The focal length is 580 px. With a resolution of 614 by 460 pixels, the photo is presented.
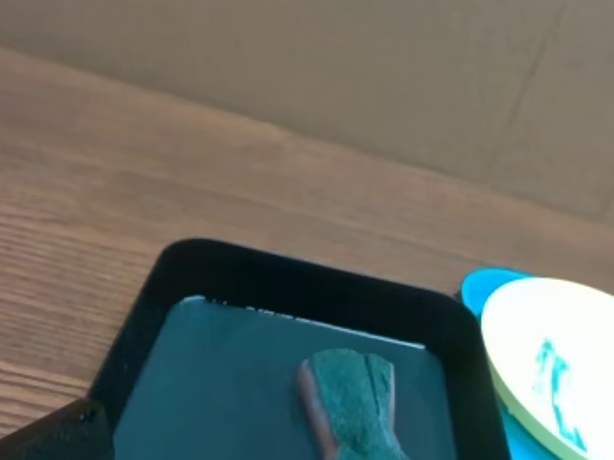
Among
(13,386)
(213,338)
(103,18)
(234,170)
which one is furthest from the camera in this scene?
(103,18)

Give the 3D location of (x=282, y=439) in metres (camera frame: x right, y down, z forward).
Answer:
(-0.011, 0.102, 0.285)

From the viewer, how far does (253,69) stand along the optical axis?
23.33 inches

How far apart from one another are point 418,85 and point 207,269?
1.100ft

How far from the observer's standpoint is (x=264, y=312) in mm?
355

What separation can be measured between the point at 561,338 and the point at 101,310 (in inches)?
12.00

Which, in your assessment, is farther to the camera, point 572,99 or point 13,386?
point 572,99

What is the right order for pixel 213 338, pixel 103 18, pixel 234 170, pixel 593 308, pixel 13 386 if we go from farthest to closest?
pixel 103 18 > pixel 234 170 > pixel 593 308 > pixel 213 338 > pixel 13 386

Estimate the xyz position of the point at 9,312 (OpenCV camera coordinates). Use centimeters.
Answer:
(-15.2, 4.3, 32.3)

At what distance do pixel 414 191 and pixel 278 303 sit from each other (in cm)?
25.3

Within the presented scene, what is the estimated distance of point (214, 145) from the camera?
53.7 centimetres

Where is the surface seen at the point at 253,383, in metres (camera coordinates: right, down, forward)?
(-0.027, 0.081, 0.310)

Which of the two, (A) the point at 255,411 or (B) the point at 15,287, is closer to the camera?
(A) the point at 255,411

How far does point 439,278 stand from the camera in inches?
17.33

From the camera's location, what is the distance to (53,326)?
321mm

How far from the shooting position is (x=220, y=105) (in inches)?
24.22

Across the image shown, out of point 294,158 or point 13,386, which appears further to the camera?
point 294,158

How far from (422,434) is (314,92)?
1.274 feet

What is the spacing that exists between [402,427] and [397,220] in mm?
231

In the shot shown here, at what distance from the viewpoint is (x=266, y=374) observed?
31.7 cm

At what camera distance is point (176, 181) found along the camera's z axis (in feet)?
1.547

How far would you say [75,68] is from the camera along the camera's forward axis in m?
0.602

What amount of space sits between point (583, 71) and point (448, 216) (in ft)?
0.680
